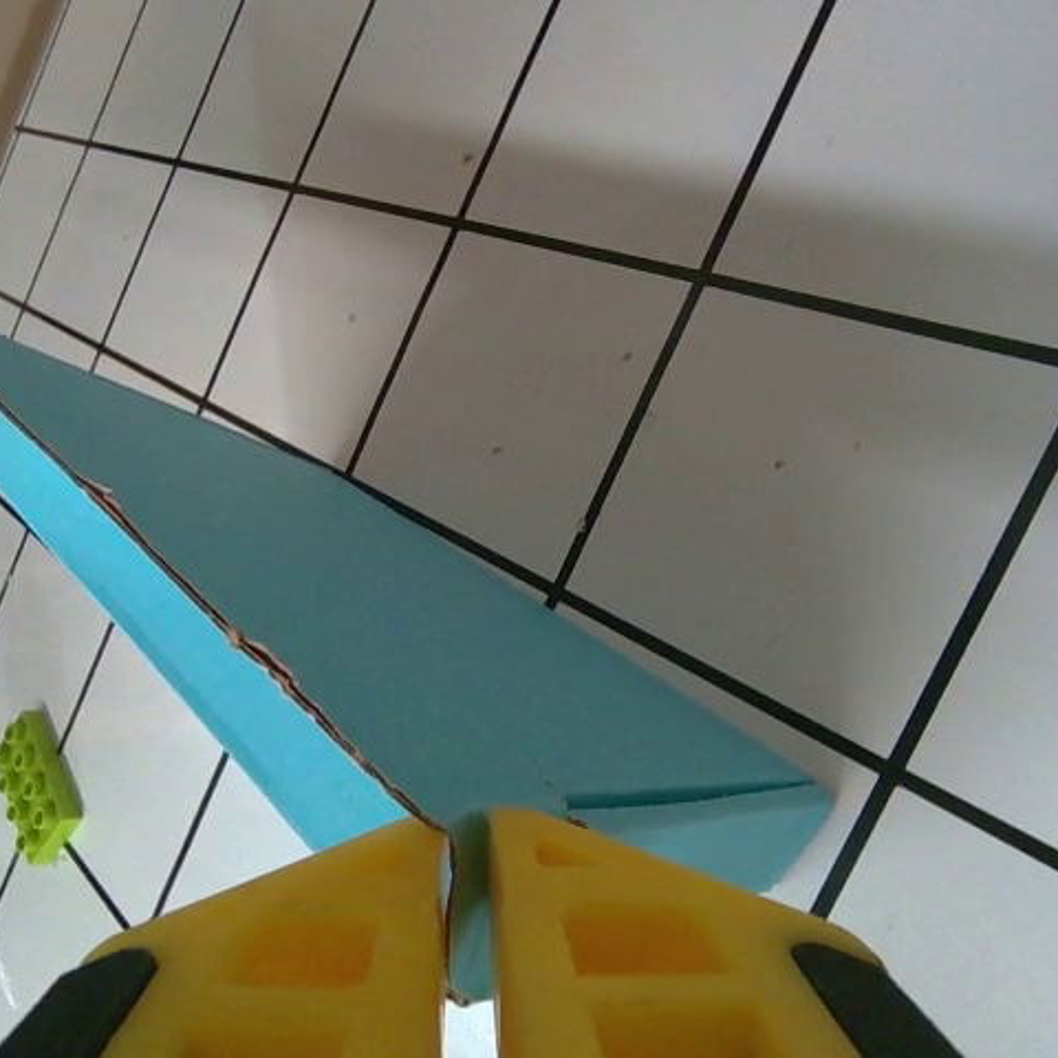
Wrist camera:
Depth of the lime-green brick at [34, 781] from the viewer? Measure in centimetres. 38.1
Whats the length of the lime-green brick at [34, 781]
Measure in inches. 2.6
